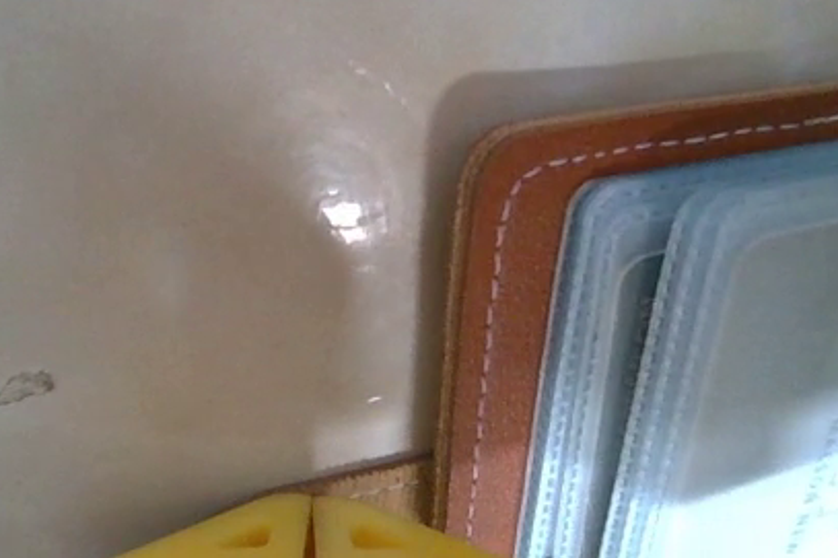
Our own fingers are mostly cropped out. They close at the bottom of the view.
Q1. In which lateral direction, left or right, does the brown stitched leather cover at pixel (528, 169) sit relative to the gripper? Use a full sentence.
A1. Horizontally, the brown stitched leather cover at pixel (528, 169) is offset from the gripper to the right.

